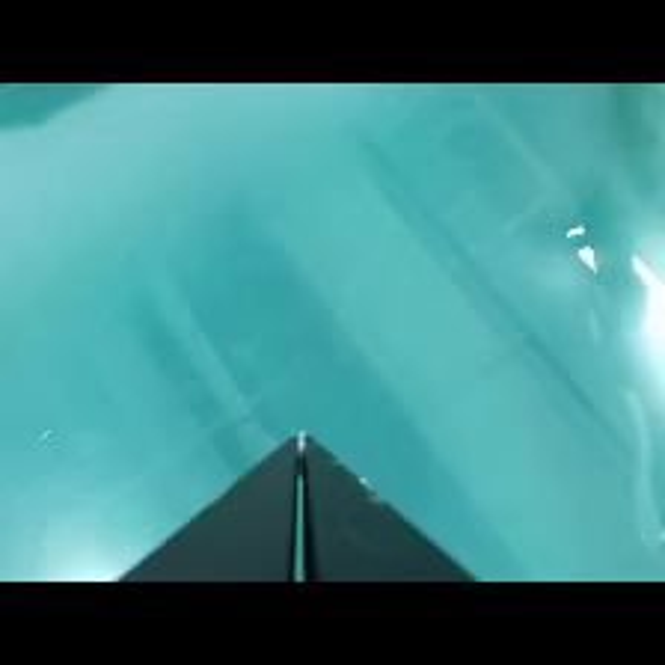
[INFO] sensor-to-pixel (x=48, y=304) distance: 52.3 centimetres
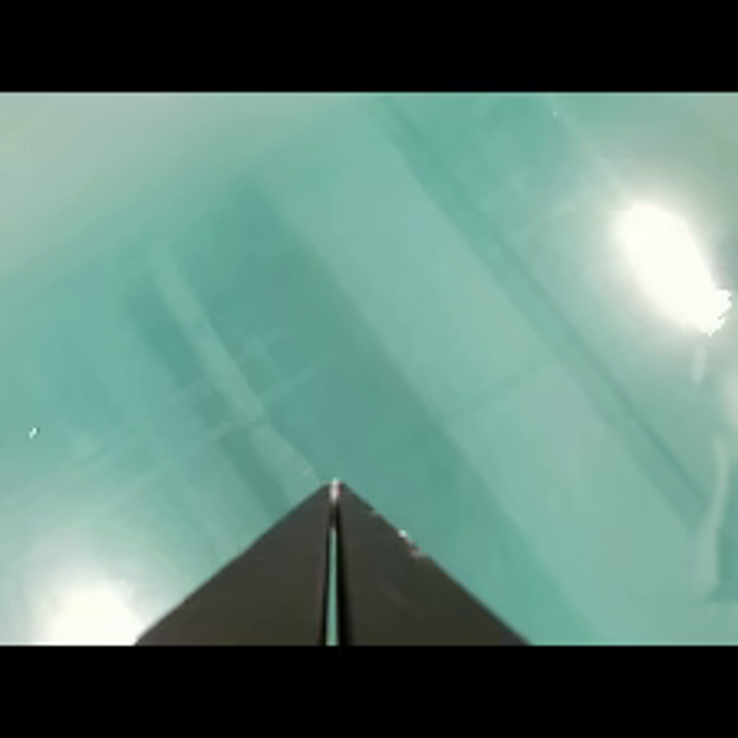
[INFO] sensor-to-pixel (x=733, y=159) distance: 55.7 centimetres
